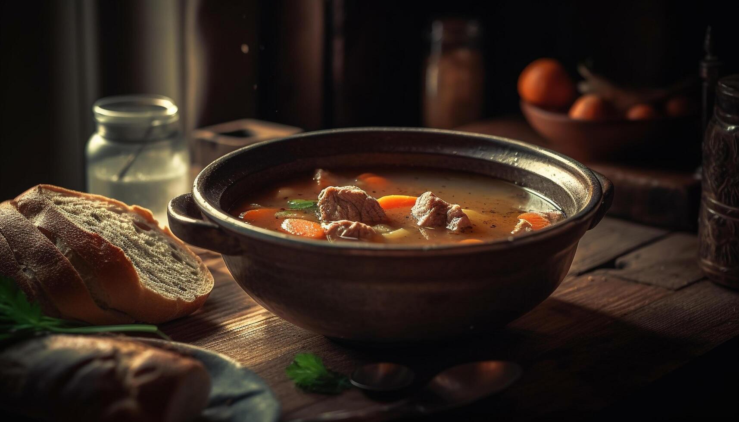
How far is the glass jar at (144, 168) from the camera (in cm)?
120.0
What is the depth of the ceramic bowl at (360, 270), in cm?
92.7
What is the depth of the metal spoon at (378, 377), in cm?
93.9
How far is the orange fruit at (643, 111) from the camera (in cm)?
128.2
